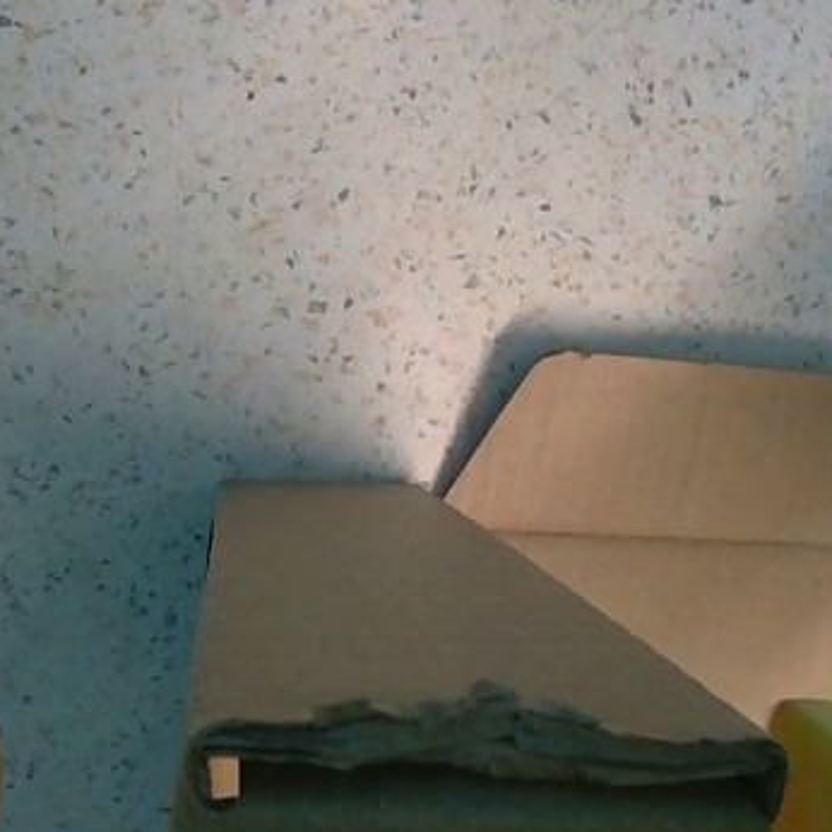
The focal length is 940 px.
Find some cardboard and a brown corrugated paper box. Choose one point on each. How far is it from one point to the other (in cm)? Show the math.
Cardboard: pixel (486, 787), depth ≈ 7.7 cm
Brown corrugated paper box: pixel (549, 811), depth ≈ 7.6 cm
Difference in the image plane ≈ 0.5 cm
Depth difference = 7.7 − 7.6 = 0.1 cm
Total distance = √(difference in the image plane² + depth difference²) = √(0.5² + 0.1²) = 0.5 cm
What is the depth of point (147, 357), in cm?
22.2
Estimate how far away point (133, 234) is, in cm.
22.0
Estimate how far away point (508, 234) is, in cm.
23.9
